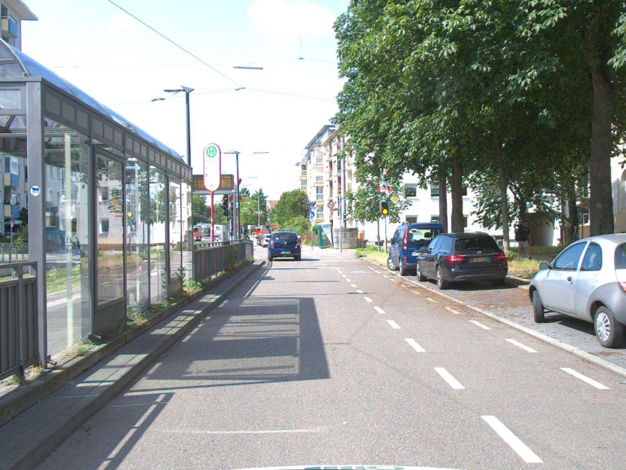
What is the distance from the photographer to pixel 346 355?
7949 mm

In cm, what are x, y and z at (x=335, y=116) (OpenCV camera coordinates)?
(116, -572, 3198)

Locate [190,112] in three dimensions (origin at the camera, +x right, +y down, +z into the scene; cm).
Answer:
(-288, -272, 1485)

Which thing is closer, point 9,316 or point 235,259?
point 9,316

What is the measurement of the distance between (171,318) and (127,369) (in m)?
3.78

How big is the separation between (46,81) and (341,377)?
413cm

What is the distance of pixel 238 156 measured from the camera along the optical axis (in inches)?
1072

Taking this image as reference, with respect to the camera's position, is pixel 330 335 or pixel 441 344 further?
pixel 330 335

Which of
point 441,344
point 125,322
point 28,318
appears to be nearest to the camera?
point 28,318

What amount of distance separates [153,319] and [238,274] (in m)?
12.0

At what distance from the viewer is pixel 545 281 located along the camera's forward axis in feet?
34.4

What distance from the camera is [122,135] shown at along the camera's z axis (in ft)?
27.8

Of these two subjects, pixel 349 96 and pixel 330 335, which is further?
pixel 349 96

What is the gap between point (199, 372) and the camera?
694cm

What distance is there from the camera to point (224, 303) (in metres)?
13.7

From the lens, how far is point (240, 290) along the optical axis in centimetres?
1669

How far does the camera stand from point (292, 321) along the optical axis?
11.0 m

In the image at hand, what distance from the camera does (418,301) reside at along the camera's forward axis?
47.3 feet

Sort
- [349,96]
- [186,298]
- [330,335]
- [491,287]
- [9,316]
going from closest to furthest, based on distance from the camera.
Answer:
[9,316] < [330,335] < [186,298] < [491,287] < [349,96]

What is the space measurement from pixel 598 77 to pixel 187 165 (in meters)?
10.7

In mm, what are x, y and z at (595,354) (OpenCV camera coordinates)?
(3555, 1431, 7921)

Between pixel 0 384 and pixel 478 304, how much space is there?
10.5m

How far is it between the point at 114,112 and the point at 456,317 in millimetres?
6785
